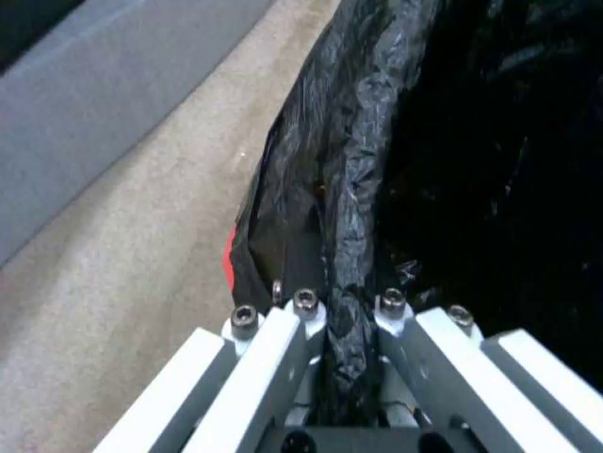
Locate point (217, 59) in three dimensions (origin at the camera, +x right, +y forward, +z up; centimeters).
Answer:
(-17.6, 64.1, 26.2)

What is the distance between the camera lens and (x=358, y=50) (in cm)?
11.3

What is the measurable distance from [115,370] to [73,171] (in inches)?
9.40

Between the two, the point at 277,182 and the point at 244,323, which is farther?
the point at 277,182

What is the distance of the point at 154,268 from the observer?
0.464 meters

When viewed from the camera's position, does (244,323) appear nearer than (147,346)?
Yes

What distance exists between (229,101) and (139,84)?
17.0 cm

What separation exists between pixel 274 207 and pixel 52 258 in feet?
1.563

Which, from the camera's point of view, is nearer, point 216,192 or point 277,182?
point 277,182

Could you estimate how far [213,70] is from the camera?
25.47 inches

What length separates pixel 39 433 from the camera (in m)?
0.365

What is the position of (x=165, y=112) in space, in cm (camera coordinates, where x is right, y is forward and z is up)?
(-25.5, 57.6, 16.0)

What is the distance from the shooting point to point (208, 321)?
43.9 cm

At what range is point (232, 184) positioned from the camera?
53.8 centimetres

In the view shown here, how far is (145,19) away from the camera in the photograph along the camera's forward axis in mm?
459

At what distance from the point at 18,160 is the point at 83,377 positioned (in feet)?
0.738

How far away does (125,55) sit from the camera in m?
0.457
